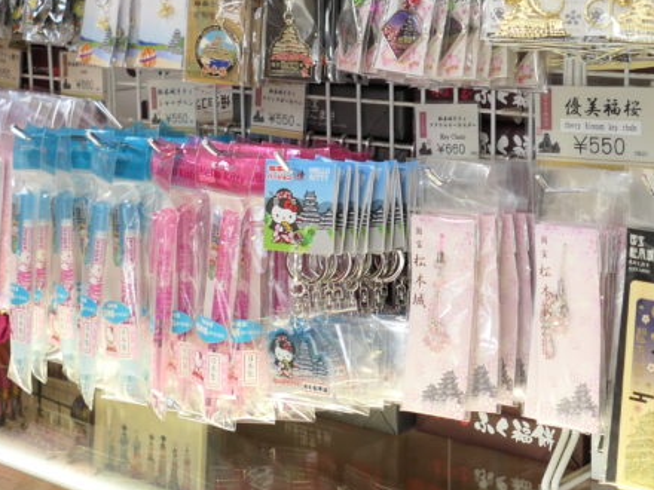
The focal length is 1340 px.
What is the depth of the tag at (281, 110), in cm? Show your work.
Edges: (279, 81), (279, 138)
True size ≈ 4.5 cm
Size in the image = 138 - 81 = 57 px
Distance from the camera = focal length · true size / size in the image = 1340 · 4.5 / 57 = 105.8 cm
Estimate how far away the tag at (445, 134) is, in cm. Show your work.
Edges: (415, 132), (481, 132)
True size ≈ 4.6 cm
Size in the image = 481 - 415 = 66 px
Distance from the camera = focal length · true size / size in the image = 1340 · 4.6 / 66 = 93.4 cm
